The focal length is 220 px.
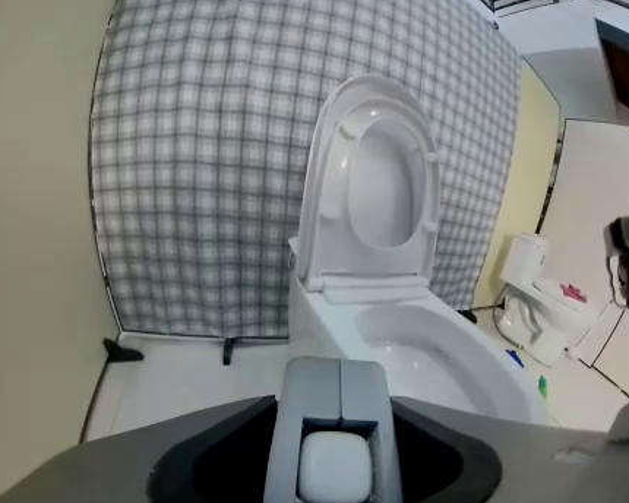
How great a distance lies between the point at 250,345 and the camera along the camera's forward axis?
0.824 m

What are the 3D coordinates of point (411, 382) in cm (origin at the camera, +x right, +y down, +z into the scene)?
(24.5, 32.1, 46.3)

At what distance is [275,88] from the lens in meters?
0.601

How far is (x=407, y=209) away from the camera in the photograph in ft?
1.877

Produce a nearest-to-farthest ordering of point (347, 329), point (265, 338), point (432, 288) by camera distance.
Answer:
point (347, 329), point (265, 338), point (432, 288)

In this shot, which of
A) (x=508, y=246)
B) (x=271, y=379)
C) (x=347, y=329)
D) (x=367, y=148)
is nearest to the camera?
(x=347, y=329)

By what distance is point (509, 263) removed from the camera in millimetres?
1100

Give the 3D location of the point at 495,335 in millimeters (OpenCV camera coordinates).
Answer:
(1163, 506, 1109)

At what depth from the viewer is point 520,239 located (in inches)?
41.34

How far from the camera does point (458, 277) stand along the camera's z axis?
3.684 feet

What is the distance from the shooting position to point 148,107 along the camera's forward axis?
53.9 cm

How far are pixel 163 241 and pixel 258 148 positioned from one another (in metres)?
0.434

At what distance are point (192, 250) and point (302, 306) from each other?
0.445 metres

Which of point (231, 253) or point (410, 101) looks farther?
point (231, 253)

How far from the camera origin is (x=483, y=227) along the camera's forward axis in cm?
106.7

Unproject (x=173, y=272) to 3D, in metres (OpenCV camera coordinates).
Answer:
(-0.493, 0.064, 0.694)

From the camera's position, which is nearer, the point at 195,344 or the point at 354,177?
the point at 354,177

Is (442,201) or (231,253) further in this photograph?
(442,201)

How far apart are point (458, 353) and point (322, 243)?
0.395 metres

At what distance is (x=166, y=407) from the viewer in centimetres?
50.6

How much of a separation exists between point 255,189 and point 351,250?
376 millimetres

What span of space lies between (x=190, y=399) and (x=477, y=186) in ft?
4.943

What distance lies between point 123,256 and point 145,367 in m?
0.411
